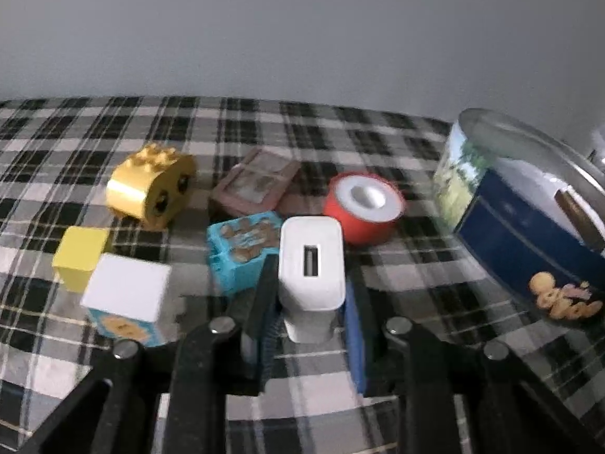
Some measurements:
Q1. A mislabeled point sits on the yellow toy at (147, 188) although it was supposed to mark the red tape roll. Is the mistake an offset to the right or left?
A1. left

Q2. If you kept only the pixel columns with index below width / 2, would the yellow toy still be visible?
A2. yes

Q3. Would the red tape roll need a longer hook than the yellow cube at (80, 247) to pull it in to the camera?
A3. yes

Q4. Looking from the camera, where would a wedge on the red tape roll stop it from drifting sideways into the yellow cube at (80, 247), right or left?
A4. left

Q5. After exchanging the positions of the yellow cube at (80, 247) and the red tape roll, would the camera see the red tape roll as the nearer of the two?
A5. yes

